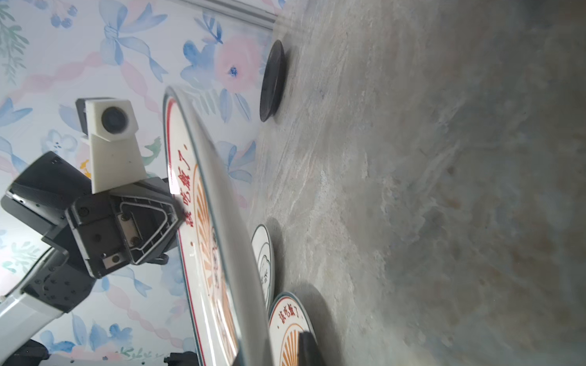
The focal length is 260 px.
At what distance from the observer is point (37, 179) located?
0.241m

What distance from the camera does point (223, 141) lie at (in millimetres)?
748

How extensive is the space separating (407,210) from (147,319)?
818 millimetres

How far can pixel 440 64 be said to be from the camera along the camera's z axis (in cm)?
17.1

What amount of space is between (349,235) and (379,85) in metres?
0.121

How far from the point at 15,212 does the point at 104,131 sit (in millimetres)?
144

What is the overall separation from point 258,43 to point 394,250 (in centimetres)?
72.7

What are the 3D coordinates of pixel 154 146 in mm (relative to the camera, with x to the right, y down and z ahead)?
(-372, -90, 687)

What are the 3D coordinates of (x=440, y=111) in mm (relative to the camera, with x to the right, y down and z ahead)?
(87, -39, 165)

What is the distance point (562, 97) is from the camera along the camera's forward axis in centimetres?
11.2

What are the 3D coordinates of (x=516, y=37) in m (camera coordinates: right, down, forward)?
(0.102, -0.062, 0.132)

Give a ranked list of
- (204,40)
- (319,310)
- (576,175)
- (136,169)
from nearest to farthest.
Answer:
1. (576,175)
2. (136,169)
3. (319,310)
4. (204,40)

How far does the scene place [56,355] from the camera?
0.390m

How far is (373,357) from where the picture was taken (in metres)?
0.182

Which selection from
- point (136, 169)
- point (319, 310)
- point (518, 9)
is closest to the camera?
point (518, 9)

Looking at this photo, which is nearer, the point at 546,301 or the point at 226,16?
the point at 546,301

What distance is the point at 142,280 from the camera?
27.69 inches

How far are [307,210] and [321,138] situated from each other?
8.4cm

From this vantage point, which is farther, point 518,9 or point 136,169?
point 136,169

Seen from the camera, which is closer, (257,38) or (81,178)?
(81,178)

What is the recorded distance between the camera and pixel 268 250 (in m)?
0.437

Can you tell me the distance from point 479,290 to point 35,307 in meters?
0.432

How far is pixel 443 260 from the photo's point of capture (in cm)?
14.7
